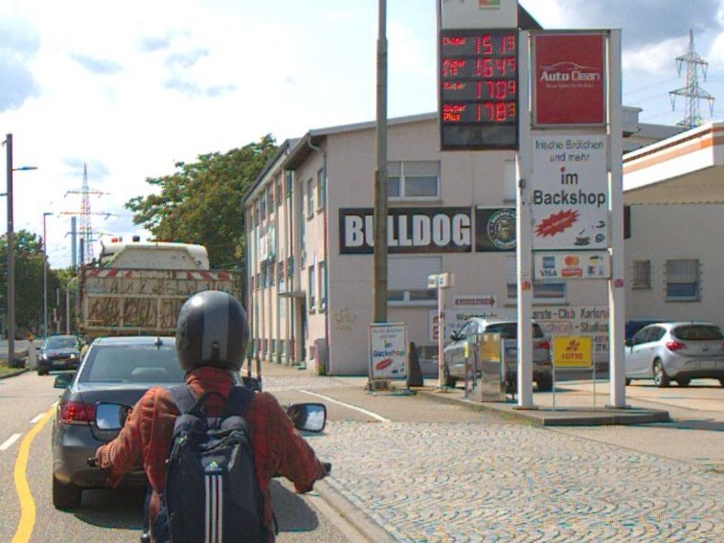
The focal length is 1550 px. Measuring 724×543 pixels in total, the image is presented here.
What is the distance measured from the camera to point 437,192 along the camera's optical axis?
166 ft

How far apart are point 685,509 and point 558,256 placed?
13654 mm

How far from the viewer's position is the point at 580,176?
1038 inches

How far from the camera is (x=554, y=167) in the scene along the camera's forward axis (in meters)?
26.3

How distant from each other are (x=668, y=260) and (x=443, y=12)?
37748 millimetres

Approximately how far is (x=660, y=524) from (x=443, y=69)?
1513 centimetres

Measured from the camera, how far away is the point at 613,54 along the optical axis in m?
26.4

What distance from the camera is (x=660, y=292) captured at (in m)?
61.7

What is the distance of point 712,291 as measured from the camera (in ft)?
203

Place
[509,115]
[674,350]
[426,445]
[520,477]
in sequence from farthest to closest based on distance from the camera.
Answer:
[674,350]
[509,115]
[426,445]
[520,477]

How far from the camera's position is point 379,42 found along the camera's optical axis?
3732cm

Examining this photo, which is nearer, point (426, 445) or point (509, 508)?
point (509, 508)

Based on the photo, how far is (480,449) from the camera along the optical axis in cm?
1873

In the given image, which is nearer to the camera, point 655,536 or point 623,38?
point 655,536

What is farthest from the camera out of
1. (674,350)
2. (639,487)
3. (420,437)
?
(674,350)

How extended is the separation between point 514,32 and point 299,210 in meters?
33.8

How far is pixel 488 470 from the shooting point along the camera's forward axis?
16522 mm

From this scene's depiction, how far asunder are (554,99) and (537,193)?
4.97 feet

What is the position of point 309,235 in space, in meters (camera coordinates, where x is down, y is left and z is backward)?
(-1.24, 1.88, -55.42)

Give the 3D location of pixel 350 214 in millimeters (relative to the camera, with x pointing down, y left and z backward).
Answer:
(-1735, 373, -50127)

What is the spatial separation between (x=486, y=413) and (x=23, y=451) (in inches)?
363

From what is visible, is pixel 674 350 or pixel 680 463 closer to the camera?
pixel 680 463

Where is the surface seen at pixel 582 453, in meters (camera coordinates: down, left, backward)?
(2.00, -2.52, -18.06)
